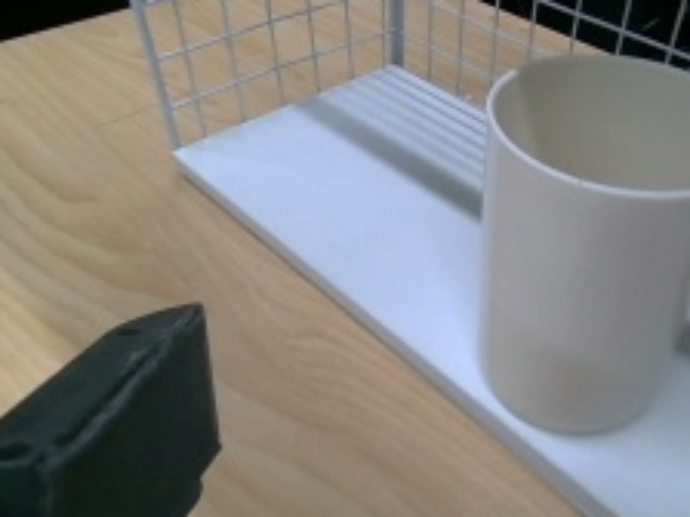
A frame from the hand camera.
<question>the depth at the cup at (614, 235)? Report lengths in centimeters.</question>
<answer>The camera is 15.1 cm from the cup at (614, 235).</answer>
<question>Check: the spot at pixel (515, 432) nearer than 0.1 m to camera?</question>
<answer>no</answer>
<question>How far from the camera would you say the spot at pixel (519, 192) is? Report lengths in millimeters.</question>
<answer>Maybe 161 mm.</answer>
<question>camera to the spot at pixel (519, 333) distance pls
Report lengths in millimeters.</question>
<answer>192 mm from the camera.</answer>
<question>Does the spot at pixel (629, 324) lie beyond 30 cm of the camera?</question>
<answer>no</answer>
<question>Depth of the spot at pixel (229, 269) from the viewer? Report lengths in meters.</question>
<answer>I'd estimate 0.314 m.</answer>
